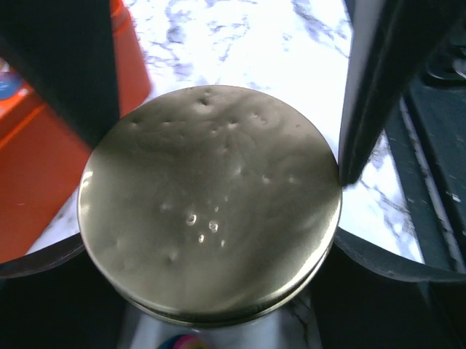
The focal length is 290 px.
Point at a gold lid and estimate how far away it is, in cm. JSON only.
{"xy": [210, 200], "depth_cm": 8.4}
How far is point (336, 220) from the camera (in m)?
0.081
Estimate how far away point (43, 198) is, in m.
0.142
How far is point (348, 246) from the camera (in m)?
0.091
